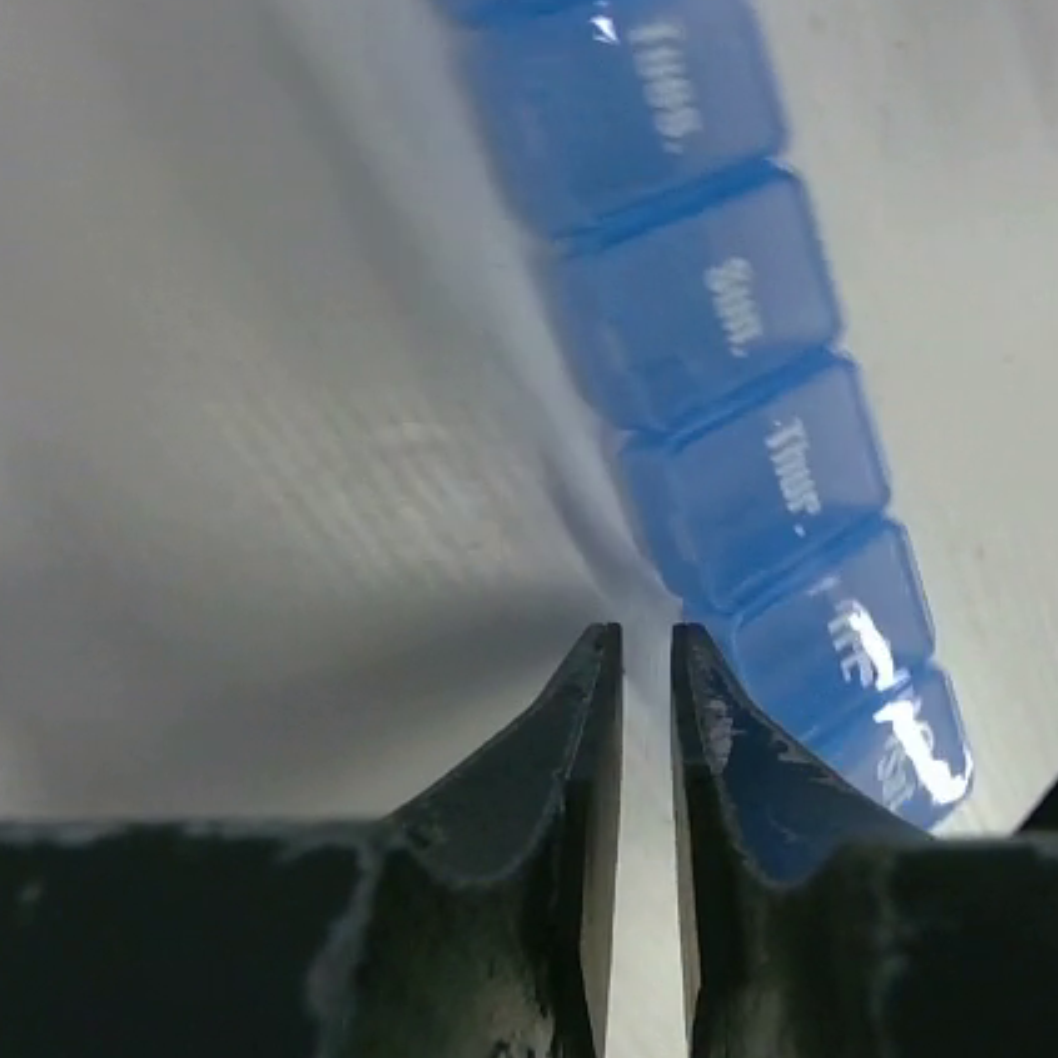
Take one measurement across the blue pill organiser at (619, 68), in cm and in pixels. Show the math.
True span: about 3.9 cm
Opposite edges: (593, 402), (839, 311)
Apparent span = sqrt((839 - 593)^2 + (402 - 311)^2) = 262 px
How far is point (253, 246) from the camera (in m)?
0.123
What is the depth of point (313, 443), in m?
0.129
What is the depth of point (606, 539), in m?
0.155
